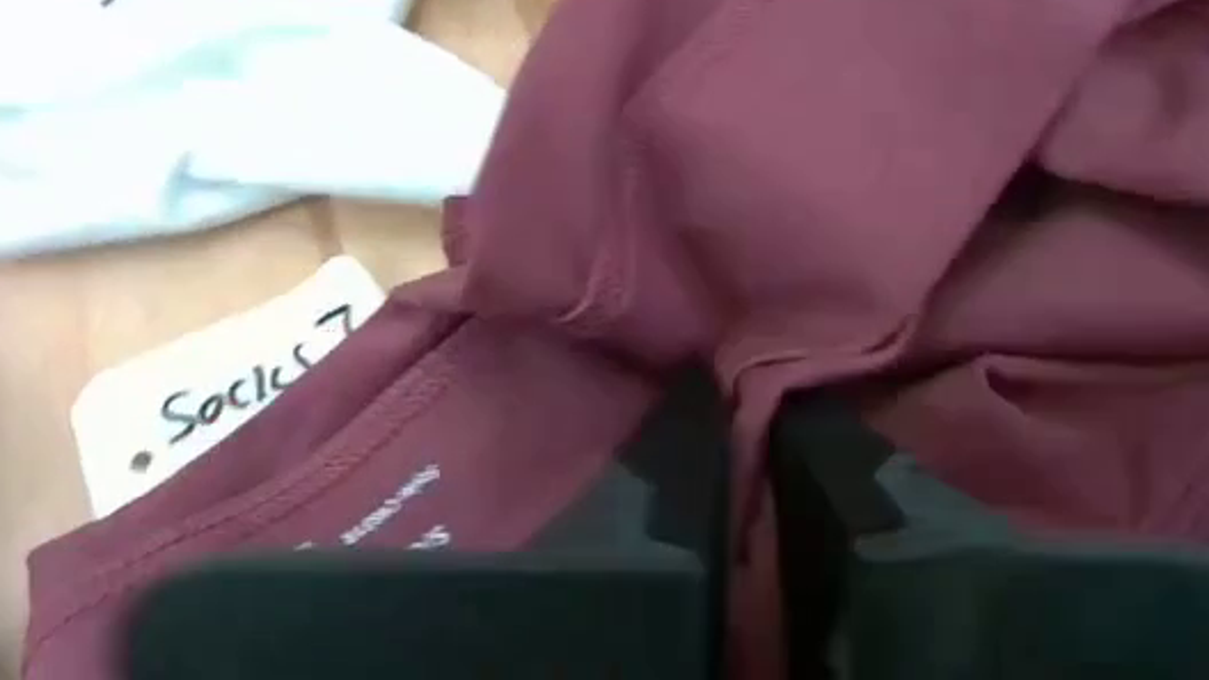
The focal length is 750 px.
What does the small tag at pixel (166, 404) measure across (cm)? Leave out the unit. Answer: 1.5
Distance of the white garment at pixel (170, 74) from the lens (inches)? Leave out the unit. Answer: 4.6
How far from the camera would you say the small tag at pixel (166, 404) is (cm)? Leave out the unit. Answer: 10.7
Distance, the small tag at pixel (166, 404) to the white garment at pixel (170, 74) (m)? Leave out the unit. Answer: 0.052
